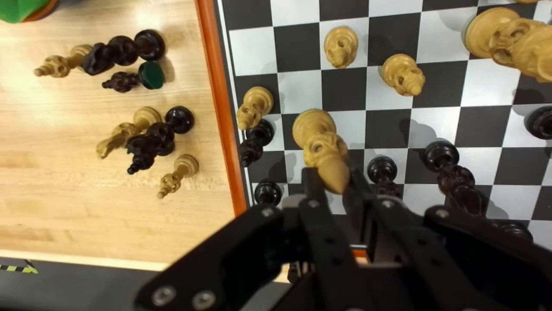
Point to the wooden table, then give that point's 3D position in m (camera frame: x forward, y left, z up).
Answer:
(108, 229), at (0.457, 0.242, -0.107)

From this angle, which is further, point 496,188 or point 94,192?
point 94,192

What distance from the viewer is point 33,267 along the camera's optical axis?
7.459 feet

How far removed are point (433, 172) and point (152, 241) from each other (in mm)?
376

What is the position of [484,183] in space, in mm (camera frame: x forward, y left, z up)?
(301, -197, -26)

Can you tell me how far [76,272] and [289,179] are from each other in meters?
2.470

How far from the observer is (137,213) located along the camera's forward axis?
431mm

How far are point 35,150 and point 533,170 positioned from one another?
56.3cm

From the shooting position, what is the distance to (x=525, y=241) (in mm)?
105

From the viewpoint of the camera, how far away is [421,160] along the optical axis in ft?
0.989

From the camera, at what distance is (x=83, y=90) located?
358 millimetres

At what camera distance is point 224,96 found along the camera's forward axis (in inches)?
12.59

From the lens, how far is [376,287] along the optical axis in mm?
86

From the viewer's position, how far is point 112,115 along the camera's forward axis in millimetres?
366

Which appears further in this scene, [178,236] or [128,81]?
[178,236]

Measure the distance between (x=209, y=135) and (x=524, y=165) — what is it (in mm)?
308

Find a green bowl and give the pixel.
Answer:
(19, 10)

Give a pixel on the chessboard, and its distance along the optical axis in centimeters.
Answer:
(297, 48), 27.8 centimeters

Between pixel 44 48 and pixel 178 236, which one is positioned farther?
pixel 178 236

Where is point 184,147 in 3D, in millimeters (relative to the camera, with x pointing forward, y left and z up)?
(368, 107, 9)
